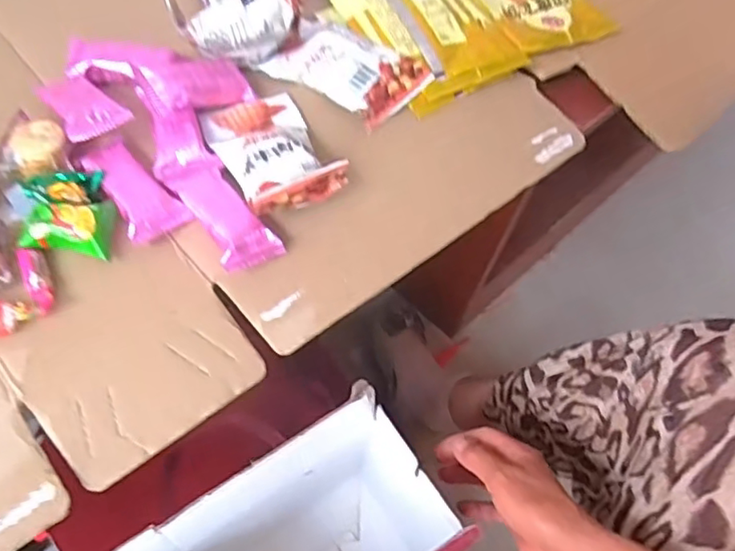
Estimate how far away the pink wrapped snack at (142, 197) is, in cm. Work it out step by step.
Edge pixels: (99, 143), (161, 238)
Real size ≈ 8.2 cm
Apparent size = √((161 − 99)² + (238 − 143)²) = 113 px
Focal length ≈ 610 px
Distance = focal length × real size / apparent size = 610 × 8.2 / 113 = 44.3 cm
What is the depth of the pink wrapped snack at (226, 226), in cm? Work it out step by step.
Edge pixels: (196, 170), (261, 264)
Real size ≈ 8.0 cm
Apparent size = √((261 − 196)² + (264 − 170)²) = 114 px
Distance = focal length × real size / apparent size = 610 × 8.0 / 114 = 42.8 cm
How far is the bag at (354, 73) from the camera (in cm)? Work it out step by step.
Edge pixels: (254, 69), (433, 80)
Real size ≈ 14.7 cm
Apparent size = √((433 − 254)² + (80 − 69)²) = 179 px
Distance = focal length × real size / apparent size = 610 × 14.7 / 179 = 50.1 cm
